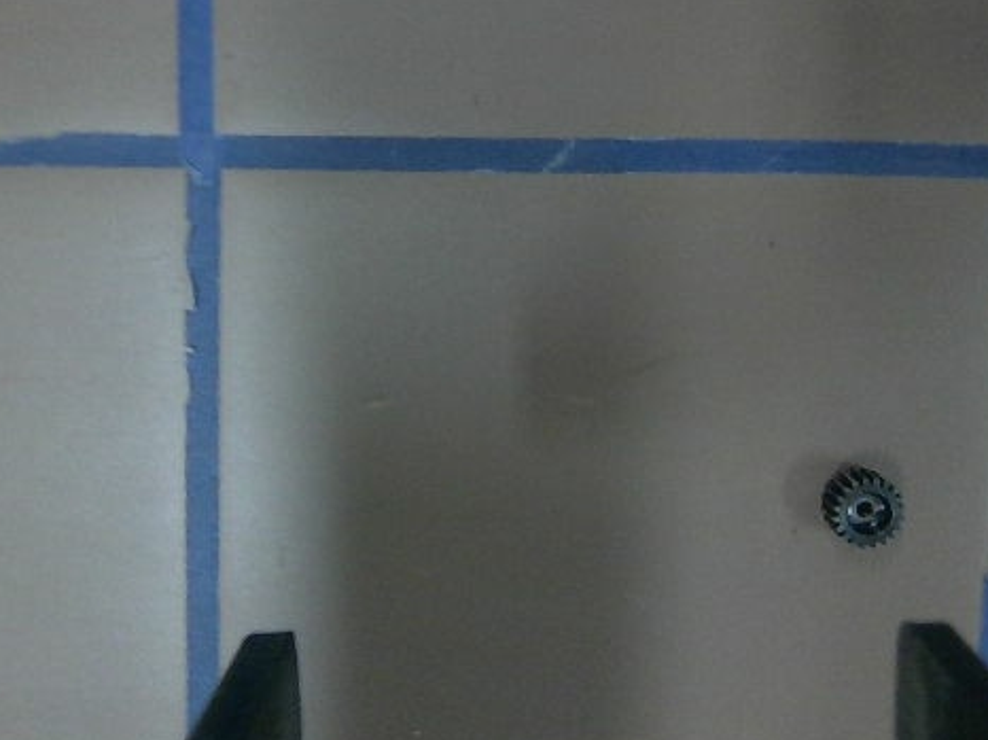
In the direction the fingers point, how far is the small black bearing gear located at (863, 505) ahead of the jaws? Around 13 cm.
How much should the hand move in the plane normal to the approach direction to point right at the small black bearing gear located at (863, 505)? Right 9 cm, then down 2 cm.
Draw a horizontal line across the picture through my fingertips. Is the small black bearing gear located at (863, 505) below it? No.
